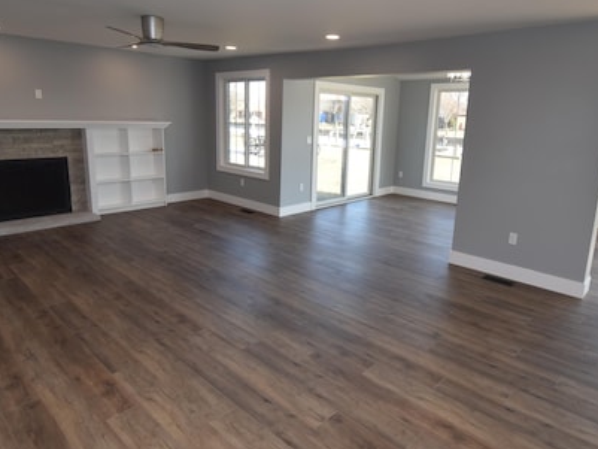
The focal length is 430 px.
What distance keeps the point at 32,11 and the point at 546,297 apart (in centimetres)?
544

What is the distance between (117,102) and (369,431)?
599 centimetres

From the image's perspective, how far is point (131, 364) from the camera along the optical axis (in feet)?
9.40

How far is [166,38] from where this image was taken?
4.97m

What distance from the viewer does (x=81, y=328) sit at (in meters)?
3.28

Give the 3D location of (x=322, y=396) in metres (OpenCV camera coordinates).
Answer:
(0.15, 1.02, 2.60)

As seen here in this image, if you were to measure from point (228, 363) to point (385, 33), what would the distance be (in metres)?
3.46

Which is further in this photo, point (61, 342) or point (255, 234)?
point (255, 234)

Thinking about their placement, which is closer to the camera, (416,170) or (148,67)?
(148,67)

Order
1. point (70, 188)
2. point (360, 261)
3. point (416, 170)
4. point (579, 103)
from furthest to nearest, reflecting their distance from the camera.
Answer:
point (416, 170)
point (70, 188)
point (360, 261)
point (579, 103)

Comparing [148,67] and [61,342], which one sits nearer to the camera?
[61,342]

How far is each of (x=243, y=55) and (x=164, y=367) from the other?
513cm

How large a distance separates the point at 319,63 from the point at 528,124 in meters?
2.84

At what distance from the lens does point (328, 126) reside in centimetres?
732

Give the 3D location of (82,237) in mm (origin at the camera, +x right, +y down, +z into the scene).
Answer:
(-2707, 158, 5407)

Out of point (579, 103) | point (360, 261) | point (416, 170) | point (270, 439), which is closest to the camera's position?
point (270, 439)

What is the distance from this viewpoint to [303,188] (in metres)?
6.98

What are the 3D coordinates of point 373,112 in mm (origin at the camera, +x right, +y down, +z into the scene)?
(1444, -2164, 8063)

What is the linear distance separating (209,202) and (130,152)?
1582 mm

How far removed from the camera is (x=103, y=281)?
414 cm

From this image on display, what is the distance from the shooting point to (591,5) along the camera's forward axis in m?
2.98

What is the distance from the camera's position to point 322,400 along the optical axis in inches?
101

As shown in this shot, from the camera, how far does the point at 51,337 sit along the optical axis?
3143mm
